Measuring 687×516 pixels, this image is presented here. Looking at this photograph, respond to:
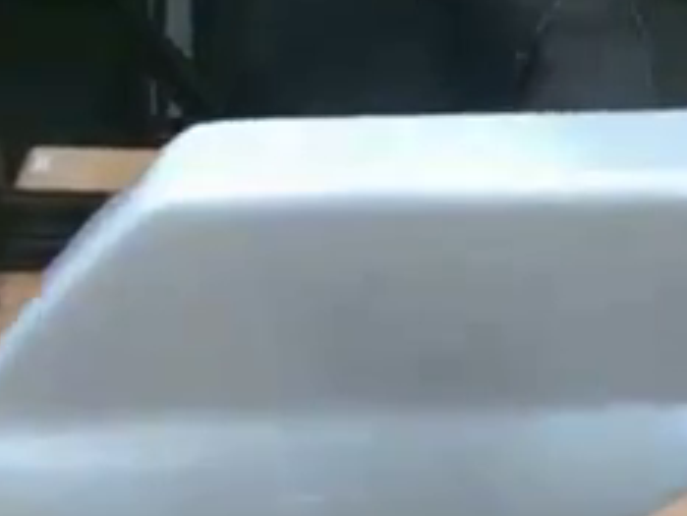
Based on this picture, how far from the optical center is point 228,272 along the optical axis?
0.074 meters

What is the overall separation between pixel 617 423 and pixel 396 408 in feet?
0.059

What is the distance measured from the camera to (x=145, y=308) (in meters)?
0.076

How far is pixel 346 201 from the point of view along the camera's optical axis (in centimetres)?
7.2

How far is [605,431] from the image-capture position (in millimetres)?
75

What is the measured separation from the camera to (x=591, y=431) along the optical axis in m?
0.076

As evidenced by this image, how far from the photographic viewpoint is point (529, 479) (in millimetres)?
76

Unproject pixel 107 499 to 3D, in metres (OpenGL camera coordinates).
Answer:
(-0.019, -0.020, -0.078)

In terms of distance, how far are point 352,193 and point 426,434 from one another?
0.021m

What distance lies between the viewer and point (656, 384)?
0.246ft

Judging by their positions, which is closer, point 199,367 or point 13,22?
point 199,367

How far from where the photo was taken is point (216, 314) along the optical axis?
0.076 meters

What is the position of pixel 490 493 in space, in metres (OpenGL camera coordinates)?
(0.012, -0.019, -0.076)

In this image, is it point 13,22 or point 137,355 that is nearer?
point 137,355

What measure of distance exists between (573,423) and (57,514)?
43 millimetres

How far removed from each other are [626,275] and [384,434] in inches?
0.91

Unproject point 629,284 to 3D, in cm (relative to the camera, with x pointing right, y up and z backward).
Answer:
(2.2, -0.2, -7.2)

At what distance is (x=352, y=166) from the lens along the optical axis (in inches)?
2.93

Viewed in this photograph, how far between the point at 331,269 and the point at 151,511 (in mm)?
25
